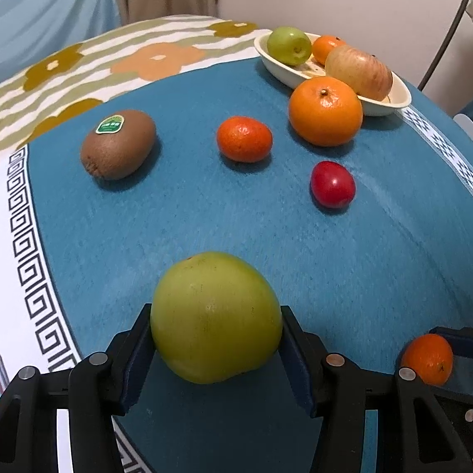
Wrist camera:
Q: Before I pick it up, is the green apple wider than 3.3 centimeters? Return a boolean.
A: True
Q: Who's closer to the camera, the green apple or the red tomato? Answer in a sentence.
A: The green apple is nearer.
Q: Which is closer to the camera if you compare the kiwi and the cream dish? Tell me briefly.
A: The kiwi.
